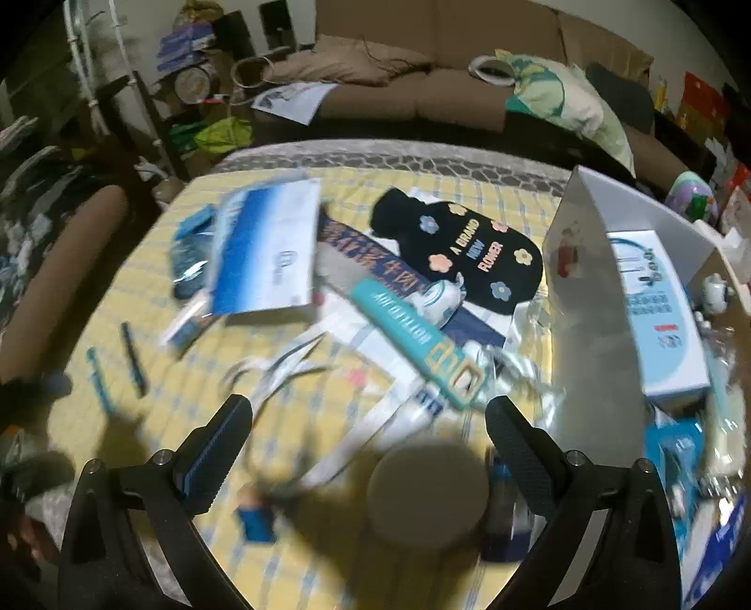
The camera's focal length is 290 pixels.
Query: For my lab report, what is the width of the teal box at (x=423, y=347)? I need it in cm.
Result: 3.1 centimetres.
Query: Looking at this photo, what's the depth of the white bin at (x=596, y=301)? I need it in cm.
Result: 14.4 centimetres.
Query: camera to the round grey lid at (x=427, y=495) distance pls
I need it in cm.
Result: 15.0 centimetres.
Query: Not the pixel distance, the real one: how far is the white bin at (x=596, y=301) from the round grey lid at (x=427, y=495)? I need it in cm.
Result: 16.3 centimetres.
